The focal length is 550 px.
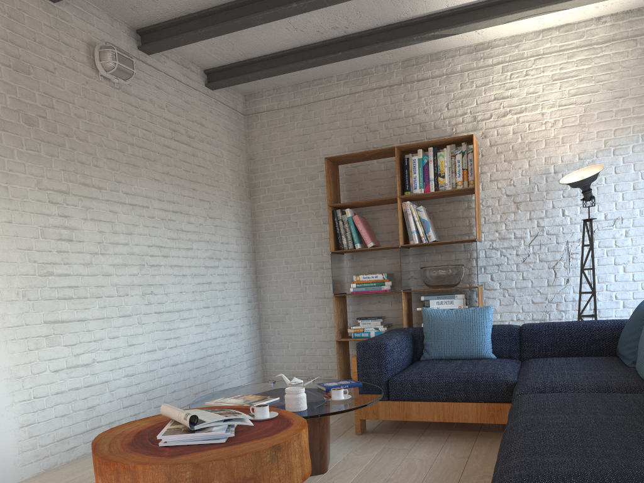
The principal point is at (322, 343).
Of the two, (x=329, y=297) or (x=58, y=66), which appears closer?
(x=58, y=66)

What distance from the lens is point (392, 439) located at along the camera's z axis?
11.6 feet

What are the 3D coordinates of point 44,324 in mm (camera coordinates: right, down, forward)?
(-1697, -119, 3351)

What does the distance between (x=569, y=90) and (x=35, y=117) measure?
4065mm

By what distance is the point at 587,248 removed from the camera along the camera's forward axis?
4.66 meters

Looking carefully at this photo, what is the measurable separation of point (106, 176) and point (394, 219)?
8.56 ft

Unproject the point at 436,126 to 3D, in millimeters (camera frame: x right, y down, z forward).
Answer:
(1046, -1983, 4997)

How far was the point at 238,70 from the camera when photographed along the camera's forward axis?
4920 mm

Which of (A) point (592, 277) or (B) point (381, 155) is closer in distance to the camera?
(A) point (592, 277)

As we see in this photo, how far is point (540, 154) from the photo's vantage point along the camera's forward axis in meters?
4.71

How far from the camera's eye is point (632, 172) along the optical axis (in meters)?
4.47

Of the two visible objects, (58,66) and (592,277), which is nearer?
(58,66)

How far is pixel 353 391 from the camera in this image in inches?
122

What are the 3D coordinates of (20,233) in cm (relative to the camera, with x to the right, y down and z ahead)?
(-177, -64, 321)

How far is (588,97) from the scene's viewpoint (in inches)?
178

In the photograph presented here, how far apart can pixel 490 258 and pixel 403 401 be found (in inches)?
81.2

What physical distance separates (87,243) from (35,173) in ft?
1.74

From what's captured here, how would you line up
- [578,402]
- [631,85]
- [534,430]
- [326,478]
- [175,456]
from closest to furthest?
[175,456] < [534,430] < [578,402] < [326,478] < [631,85]

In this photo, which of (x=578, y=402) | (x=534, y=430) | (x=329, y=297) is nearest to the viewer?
(x=534, y=430)

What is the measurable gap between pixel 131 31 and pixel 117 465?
11.9 feet

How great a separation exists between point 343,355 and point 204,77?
287 cm

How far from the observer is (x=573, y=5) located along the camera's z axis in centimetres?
393

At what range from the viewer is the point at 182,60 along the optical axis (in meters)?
4.71
